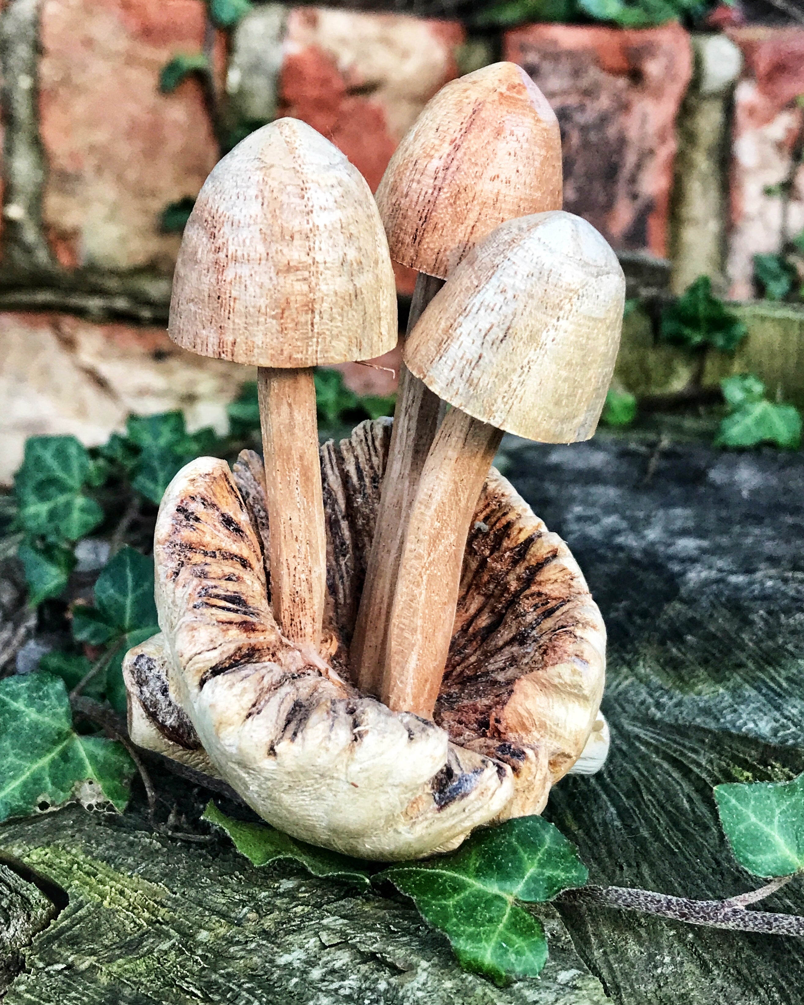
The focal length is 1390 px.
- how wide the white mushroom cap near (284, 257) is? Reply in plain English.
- Around 49 mm, I'd say.
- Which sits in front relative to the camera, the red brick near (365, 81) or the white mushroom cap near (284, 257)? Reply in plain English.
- The nearer one is the white mushroom cap.
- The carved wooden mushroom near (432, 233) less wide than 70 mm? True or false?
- true
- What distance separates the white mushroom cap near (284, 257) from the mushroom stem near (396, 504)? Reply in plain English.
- Somewhere around 75 mm.
